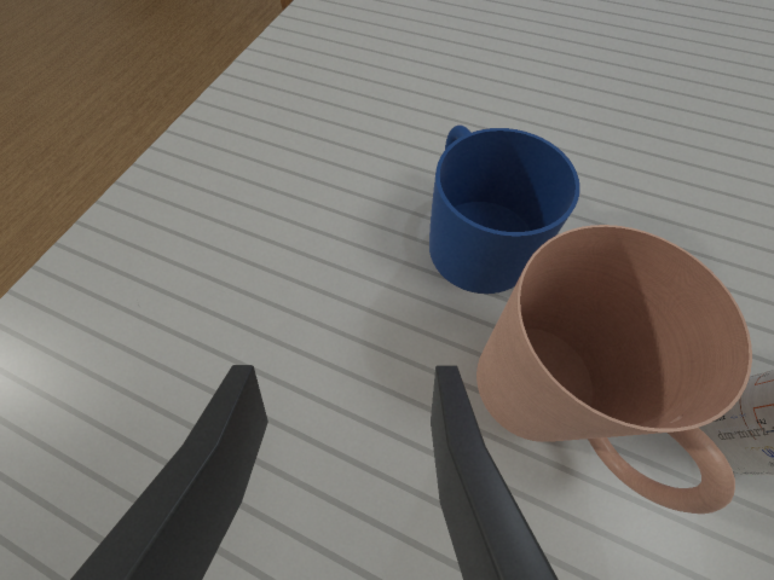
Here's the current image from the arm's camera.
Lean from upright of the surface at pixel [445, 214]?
1 degree

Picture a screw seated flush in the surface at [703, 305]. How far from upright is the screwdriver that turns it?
88 degrees

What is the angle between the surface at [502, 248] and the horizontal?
90 degrees

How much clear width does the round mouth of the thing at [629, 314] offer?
8.7 centimeters

